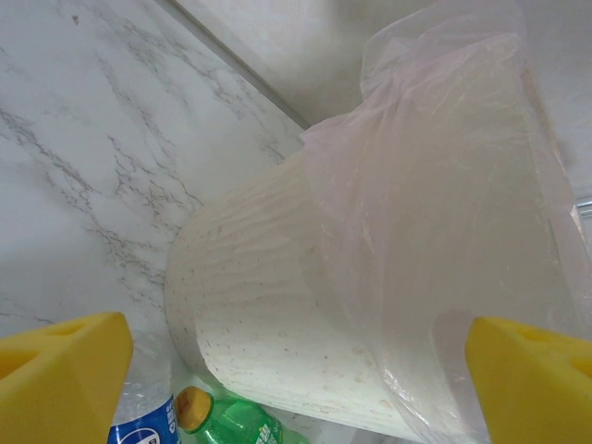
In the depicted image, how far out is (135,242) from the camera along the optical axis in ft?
1.05

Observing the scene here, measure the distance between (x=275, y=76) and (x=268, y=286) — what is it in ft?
1.27

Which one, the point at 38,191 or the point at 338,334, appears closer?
the point at 338,334

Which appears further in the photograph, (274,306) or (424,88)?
(274,306)

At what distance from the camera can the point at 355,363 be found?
0.636 feet

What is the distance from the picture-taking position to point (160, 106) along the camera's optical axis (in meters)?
0.37

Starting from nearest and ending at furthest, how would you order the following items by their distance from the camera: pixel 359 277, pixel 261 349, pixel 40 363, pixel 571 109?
pixel 40 363 < pixel 359 277 < pixel 261 349 < pixel 571 109

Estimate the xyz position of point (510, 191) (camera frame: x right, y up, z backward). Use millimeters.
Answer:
(82, 11, -136)

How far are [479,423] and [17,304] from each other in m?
0.29

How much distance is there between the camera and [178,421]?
0.919 feet

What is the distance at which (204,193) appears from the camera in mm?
391

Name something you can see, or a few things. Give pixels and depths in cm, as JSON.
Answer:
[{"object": "loose liner", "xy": [444, 185], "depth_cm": 15.2}, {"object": "bin wall", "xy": [259, 305], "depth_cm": 23.6}]

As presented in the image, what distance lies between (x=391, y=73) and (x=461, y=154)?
0.272 ft

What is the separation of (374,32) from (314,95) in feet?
0.44

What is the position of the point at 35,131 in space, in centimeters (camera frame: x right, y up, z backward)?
(-20.2, 6.9, -28.0)

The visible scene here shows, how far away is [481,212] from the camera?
0.464 feet

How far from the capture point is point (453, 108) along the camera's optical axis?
16.1cm

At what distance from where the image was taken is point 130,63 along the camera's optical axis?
357mm
